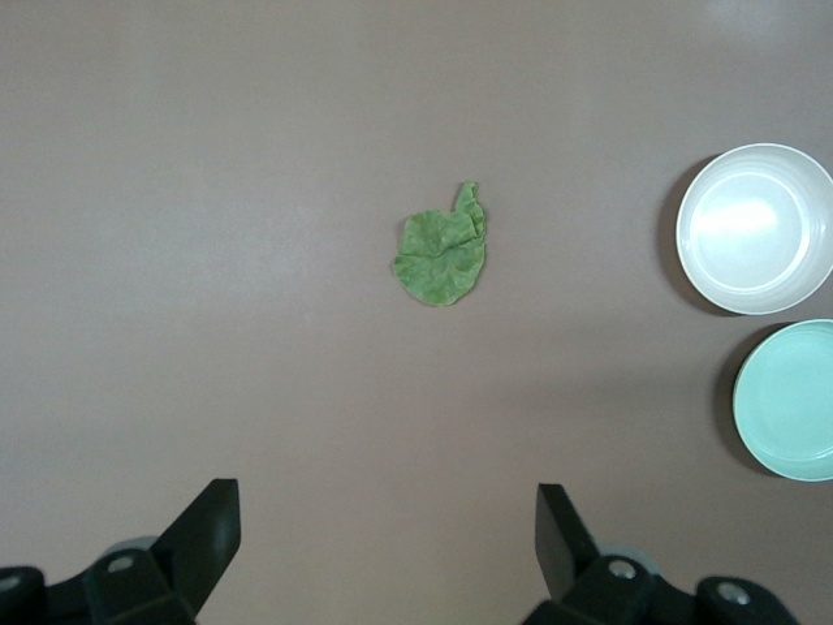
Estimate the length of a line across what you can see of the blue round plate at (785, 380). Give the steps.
Actual size ≈ 17.6 cm
Edges: (783, 330), (783, 474)
Size in the image = 474 - 330 = 144 px
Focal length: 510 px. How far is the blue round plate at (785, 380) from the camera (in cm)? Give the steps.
Depth = focal length * actual size / size in the image = 510 * 17.6 / 144 = 62.3 cm
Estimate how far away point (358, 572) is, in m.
0.635
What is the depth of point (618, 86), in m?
0.592
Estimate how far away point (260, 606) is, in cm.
63.8
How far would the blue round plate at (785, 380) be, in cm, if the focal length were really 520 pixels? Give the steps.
Depth = focal length * actual size / size in the image = 520 * 17.6 / 144 = 63.6 cm
